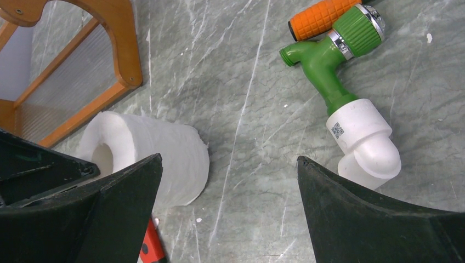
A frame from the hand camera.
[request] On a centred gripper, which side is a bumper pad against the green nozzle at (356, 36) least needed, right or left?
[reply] left
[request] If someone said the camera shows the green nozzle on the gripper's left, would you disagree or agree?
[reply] disagree
